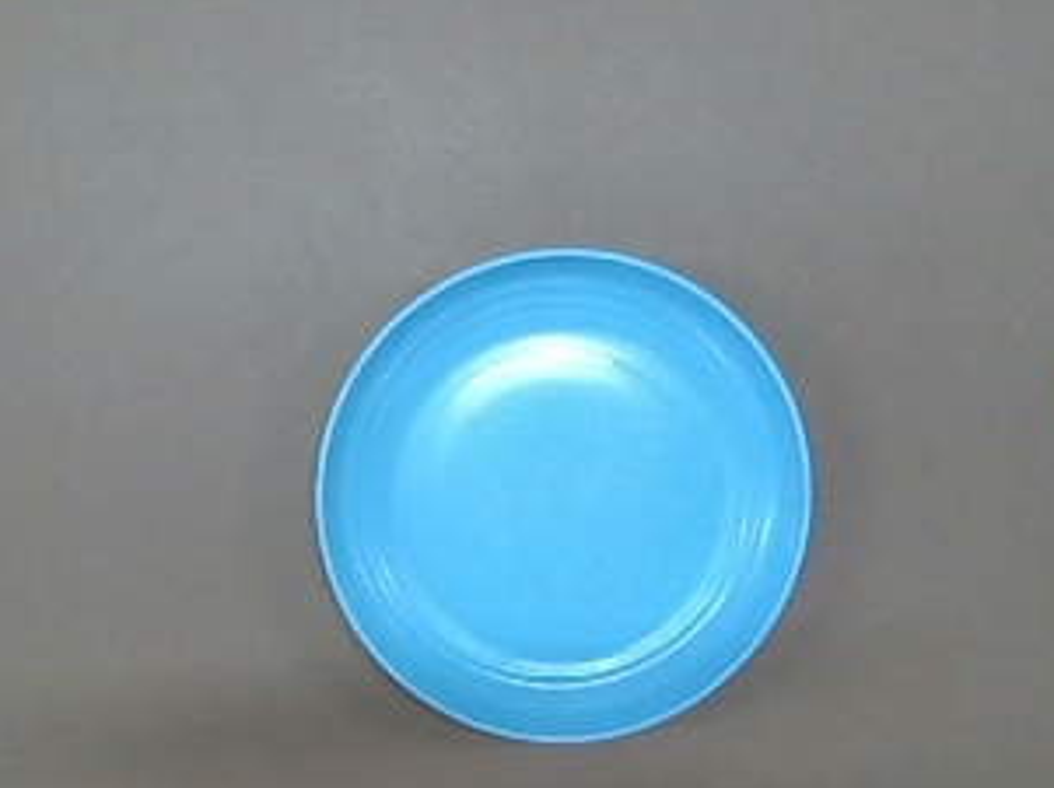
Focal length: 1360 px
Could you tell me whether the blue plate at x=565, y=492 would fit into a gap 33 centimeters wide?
yes
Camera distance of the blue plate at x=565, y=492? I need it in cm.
around 55.7 centimeters
